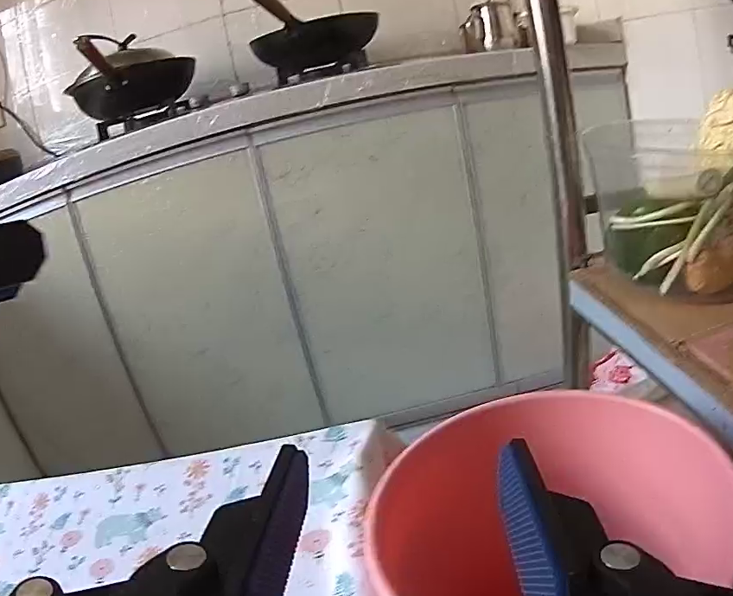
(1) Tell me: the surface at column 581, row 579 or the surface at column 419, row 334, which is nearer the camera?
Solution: It looks like the surface at column 581, row 579 is nearer.
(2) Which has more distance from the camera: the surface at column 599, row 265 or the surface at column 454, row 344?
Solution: the surface at column 454, row 344
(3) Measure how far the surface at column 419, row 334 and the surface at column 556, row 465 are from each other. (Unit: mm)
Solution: I get 756 millimetres.
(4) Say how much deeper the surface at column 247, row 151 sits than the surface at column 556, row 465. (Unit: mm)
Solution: 590 millimetres farther.
